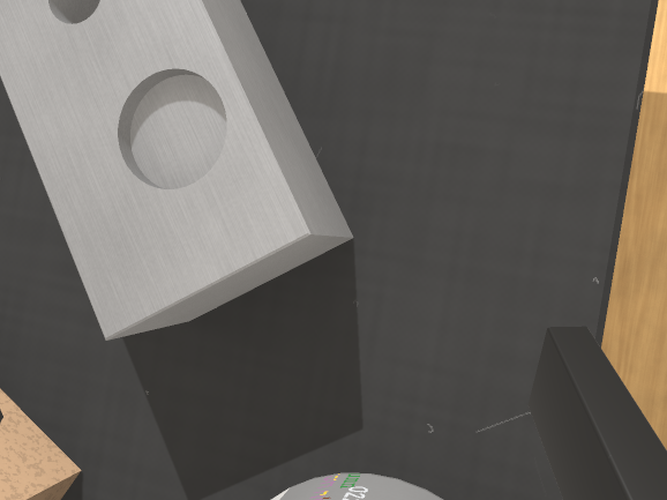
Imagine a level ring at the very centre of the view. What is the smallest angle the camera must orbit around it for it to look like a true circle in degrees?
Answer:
Approx. 15 degrees
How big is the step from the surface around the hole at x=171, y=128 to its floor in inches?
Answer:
Approx. 0.2 inches
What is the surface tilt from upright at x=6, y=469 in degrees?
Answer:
Approx. 0 degrees
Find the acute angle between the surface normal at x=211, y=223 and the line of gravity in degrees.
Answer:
Approx. 0 degrees
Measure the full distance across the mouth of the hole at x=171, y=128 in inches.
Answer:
Approx. 1.1 inches
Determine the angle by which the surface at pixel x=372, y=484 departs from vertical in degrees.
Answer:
Approx. 0 degrees
